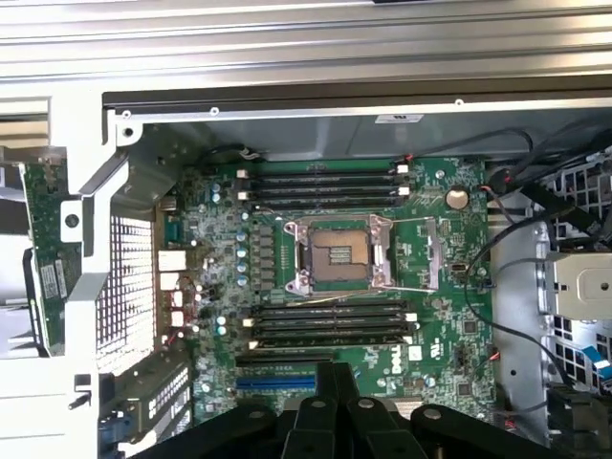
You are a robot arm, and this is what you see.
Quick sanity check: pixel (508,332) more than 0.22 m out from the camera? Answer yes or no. Yes
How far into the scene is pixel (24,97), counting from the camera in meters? 0.383 m
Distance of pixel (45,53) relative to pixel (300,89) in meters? 0.335 m
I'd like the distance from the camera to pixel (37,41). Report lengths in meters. 0.385 m
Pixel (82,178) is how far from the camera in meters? 0.213 m
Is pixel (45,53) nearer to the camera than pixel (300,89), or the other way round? Pixel (300,89)
